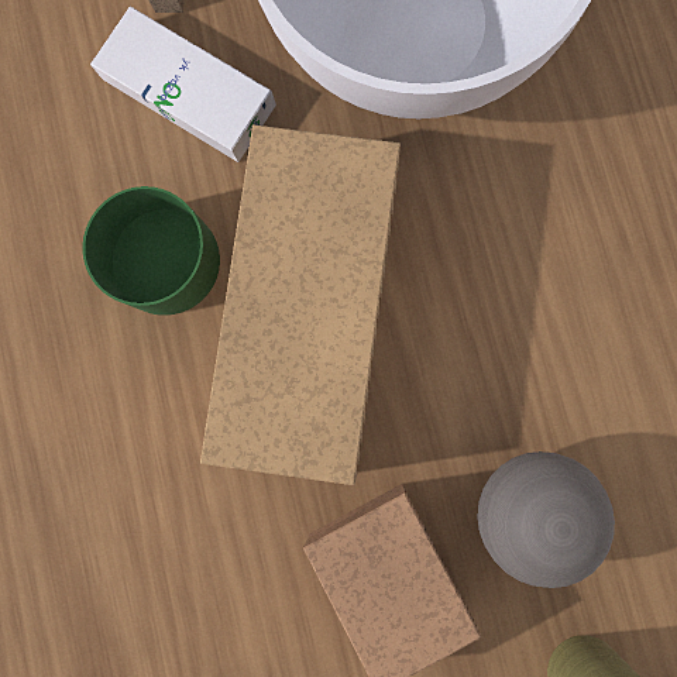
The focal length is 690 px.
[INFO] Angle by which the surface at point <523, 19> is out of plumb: 36°
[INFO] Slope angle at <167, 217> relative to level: 1°
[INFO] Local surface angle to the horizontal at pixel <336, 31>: 46°
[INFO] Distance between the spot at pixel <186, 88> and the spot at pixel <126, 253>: 10.0 centimeters
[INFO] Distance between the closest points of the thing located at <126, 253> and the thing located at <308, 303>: 2.1 centimeters
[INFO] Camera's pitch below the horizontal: 84°
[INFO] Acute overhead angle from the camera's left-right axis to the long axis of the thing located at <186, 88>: 32°
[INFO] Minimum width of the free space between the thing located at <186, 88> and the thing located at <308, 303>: 1.8 centimeters
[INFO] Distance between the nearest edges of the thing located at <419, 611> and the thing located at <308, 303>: 1.7 centimeters
